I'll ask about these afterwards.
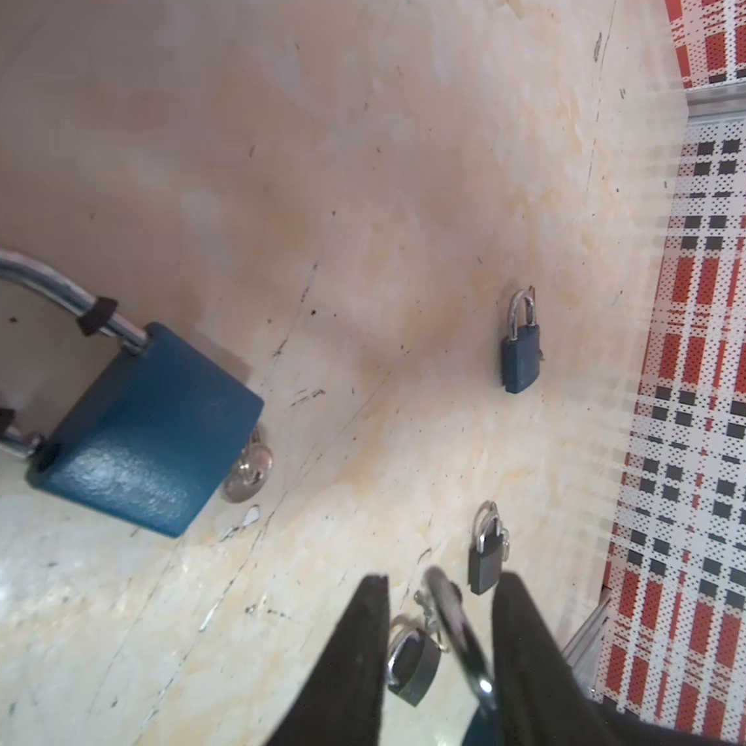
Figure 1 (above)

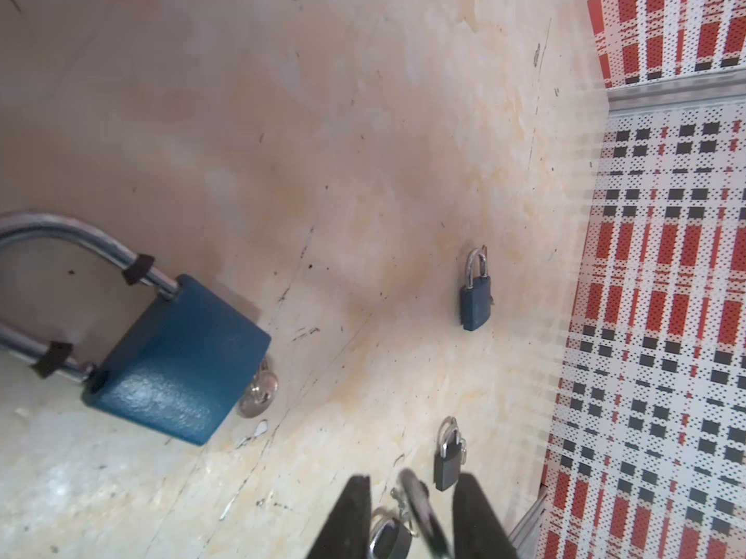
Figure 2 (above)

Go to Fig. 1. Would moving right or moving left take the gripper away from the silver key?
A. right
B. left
A
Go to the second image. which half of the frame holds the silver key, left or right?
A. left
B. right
A
